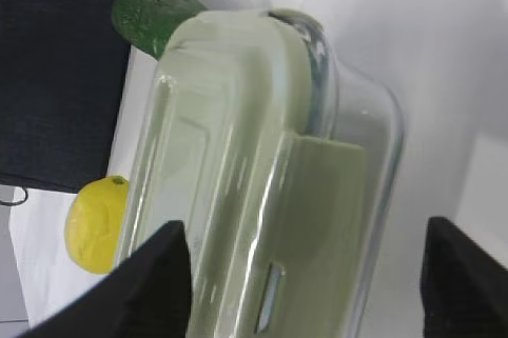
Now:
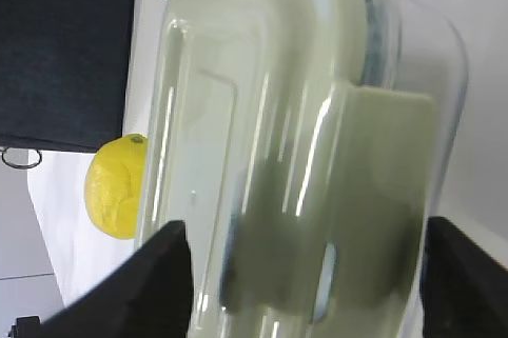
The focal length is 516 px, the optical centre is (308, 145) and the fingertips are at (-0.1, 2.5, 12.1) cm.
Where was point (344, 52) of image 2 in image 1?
[291, 108]
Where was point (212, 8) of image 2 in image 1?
[194, 68]
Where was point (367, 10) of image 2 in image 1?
[312, 75]
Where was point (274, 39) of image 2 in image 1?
[239, 96]
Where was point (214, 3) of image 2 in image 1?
[196, 64]
